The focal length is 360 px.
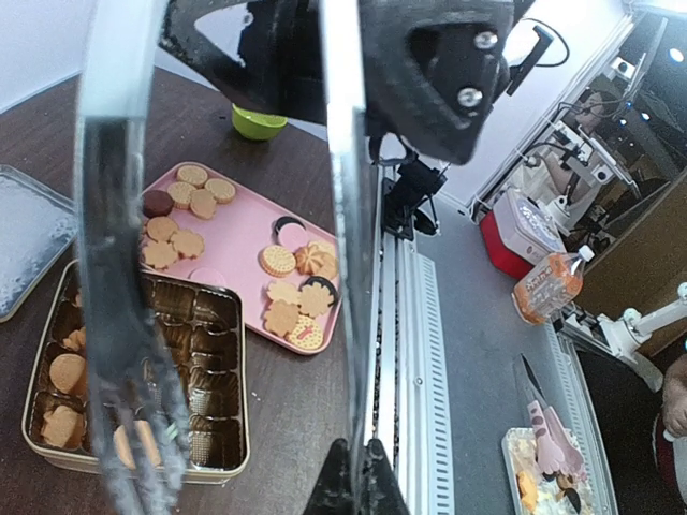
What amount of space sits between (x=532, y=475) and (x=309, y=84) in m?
0.532

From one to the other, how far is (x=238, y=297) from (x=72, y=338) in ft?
0.546

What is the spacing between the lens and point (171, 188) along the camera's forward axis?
45.2 cm

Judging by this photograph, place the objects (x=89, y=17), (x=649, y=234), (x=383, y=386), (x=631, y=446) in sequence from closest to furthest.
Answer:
1. (x=383, y=386)
2. (x=89, y=17)
3. (x=631, y=446)
4. (x=649, y=234)

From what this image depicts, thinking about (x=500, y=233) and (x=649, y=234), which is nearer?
(x=500, y=233)

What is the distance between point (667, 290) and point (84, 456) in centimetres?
286.0

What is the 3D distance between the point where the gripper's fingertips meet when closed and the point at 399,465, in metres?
0.326

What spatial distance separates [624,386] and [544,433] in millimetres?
578

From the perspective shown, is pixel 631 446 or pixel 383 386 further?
pixel 631 446

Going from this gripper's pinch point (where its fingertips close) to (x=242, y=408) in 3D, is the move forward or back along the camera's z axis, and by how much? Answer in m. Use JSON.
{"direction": "forward", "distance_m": 0.184}

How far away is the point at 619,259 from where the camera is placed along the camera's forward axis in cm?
240.4

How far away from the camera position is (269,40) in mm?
131

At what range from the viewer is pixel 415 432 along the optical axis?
40.6 cm

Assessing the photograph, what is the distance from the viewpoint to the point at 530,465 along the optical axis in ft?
1.385

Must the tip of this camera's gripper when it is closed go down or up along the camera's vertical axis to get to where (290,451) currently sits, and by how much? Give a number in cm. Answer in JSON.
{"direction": "down", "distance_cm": 12.7}

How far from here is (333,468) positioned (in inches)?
2.98

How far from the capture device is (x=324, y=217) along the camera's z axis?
604 millimetres

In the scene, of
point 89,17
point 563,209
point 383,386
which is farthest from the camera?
point 563,209

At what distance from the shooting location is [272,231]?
1.677 feet

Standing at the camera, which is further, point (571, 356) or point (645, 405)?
point (645, 405)

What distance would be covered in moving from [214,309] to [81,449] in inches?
7.41

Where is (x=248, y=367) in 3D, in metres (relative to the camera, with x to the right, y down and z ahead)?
(-0.110, 0.104, 0.363)

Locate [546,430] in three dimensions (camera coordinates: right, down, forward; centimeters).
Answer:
(29.2, 24.4, 45.5)

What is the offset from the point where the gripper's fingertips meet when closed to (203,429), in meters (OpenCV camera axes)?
(-0.132, 0.088, 0.186)

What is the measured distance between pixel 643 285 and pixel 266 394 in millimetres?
2803

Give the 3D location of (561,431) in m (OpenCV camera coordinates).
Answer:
(0.330, 0.257, 0.467)

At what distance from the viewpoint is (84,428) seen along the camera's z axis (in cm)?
20.7
